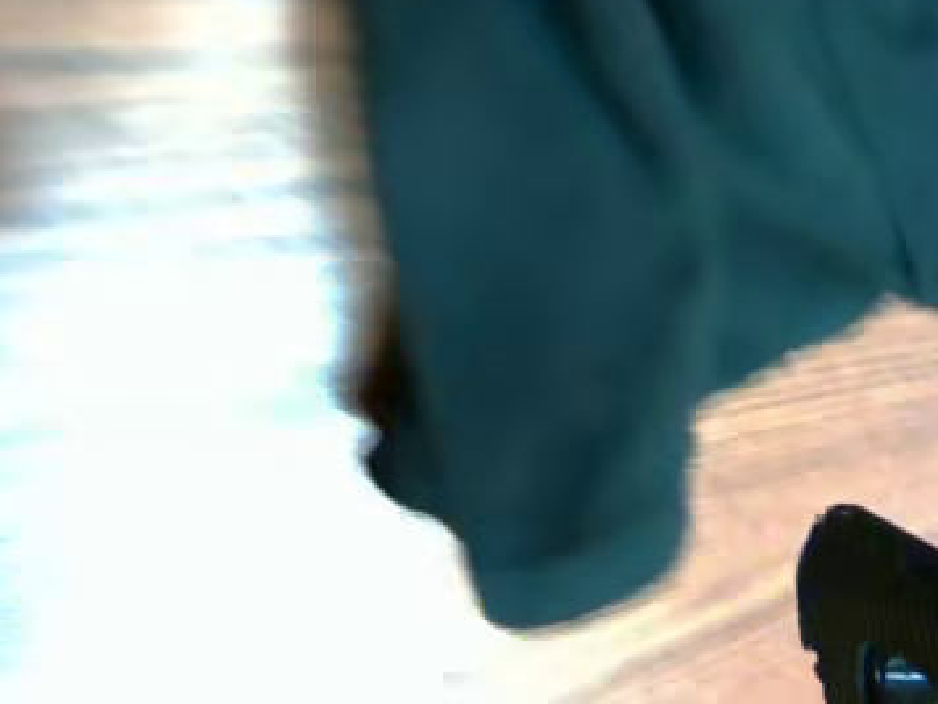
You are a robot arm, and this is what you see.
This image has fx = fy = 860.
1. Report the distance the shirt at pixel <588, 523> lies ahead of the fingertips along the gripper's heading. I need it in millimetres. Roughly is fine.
36mm
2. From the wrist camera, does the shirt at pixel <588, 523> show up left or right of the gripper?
Right
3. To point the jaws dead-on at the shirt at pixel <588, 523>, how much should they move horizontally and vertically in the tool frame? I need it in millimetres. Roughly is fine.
32mm right, 34mm down
